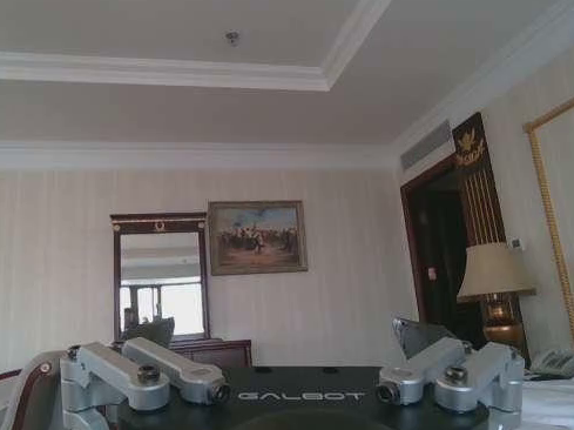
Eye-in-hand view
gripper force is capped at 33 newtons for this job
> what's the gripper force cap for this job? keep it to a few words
33 newtons
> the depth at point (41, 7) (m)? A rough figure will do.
2.3m.
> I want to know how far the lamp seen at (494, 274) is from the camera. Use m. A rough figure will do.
2.7m.
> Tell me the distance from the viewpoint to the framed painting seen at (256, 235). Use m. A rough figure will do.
3.8m.
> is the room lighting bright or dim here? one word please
dim
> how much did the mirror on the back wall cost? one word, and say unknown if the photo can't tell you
unknown
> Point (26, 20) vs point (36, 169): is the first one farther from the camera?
No.
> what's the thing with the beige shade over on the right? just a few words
a table lamp
